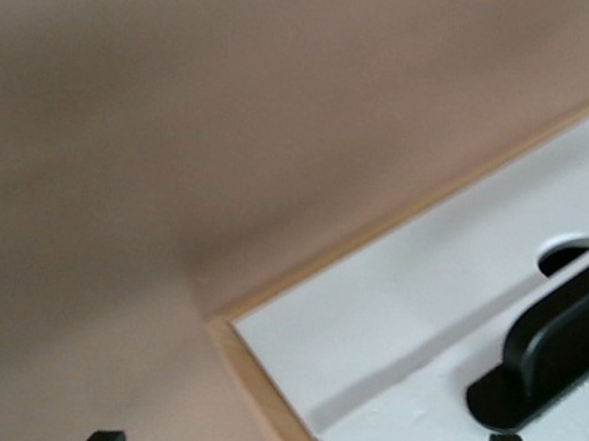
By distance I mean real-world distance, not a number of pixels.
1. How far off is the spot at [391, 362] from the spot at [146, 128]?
Straight line: 6.3 inches.
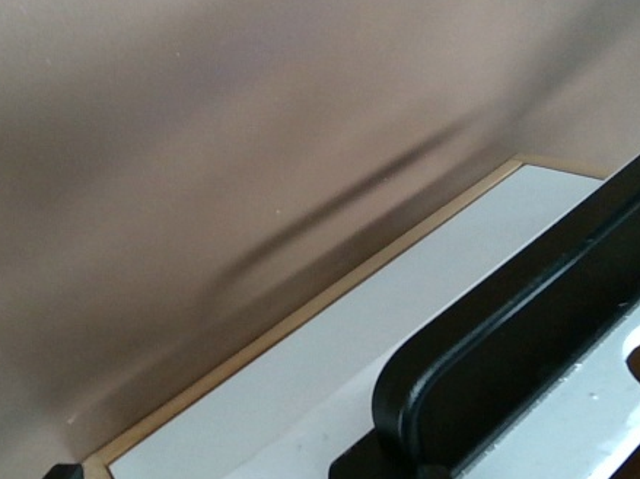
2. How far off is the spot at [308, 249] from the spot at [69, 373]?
Straight line: 5.5 inches.
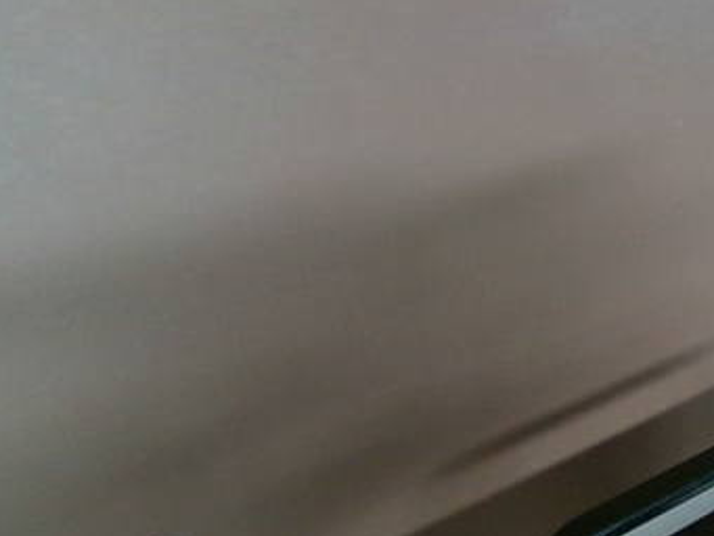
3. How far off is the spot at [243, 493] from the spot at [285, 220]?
Straight line: 5.0 inches.
